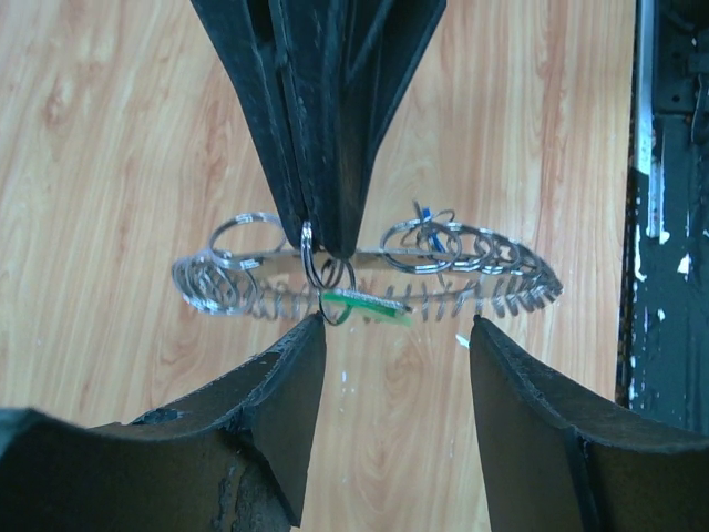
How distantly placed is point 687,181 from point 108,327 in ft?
1.690

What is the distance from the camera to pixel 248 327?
423 mm

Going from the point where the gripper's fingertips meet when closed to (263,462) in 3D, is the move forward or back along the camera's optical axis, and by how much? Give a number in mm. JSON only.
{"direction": "back", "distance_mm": 68}

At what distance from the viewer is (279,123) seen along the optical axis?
0.099 metres

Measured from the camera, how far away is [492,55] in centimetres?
42.2

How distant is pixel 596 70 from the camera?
1.304 feet

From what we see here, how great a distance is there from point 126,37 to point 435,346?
17.49 inches

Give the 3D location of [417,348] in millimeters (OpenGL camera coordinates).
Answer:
(52, -67, -387)

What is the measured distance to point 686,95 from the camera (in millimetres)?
371

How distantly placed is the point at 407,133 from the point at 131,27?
0.318 m

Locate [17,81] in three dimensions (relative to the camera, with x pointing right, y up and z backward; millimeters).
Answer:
(-351, 193, -536)

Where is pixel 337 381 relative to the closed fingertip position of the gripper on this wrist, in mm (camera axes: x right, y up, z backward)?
(-27, -76, -248)

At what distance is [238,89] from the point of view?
10.1cm

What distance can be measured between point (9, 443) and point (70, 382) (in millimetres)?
485

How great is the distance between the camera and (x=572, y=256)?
1.222ft

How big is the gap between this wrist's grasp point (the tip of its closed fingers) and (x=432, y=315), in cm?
24.8

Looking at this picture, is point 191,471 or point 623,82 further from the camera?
point 623,82

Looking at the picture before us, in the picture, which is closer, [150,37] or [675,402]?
[675,402]

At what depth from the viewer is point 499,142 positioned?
0.405 m

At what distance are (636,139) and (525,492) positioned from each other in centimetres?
39.4

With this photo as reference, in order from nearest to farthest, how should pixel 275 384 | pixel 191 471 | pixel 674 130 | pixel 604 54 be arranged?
pixel 191 471
pixel 275 384
pixel 674 130
pixel 604 54

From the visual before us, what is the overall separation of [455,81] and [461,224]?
0.137 m

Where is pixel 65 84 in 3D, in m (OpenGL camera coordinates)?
(-0.294, 0.186, -0.521)

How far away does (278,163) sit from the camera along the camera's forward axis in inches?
4.17

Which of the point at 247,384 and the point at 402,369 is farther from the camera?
the point at 402,369

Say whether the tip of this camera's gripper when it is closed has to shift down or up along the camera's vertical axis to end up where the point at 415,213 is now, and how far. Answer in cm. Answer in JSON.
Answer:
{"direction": "up", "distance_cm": 6.4}

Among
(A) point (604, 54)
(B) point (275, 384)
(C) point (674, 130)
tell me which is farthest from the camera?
(A) point (604, 54)
